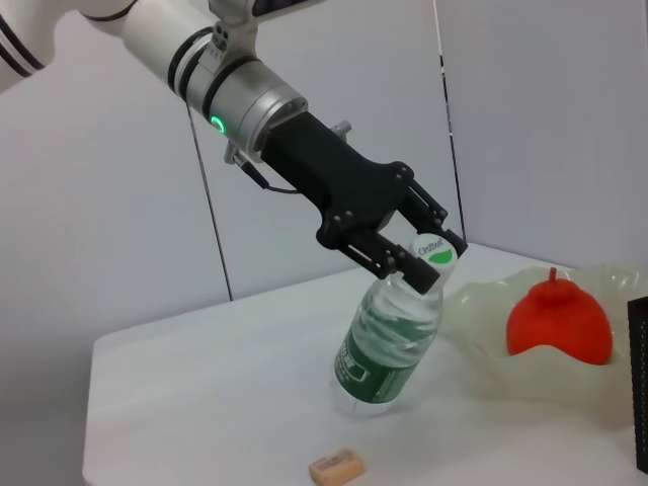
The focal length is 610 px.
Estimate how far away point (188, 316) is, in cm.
87.4
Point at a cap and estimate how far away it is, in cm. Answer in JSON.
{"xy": [428, 247], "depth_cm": 41.4}
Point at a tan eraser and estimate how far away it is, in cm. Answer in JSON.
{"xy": [342, 466], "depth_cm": 42.3}
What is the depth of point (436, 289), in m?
0.418
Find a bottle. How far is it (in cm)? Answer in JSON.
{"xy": [395, 324], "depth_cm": 42.6}
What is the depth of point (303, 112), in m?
0.408
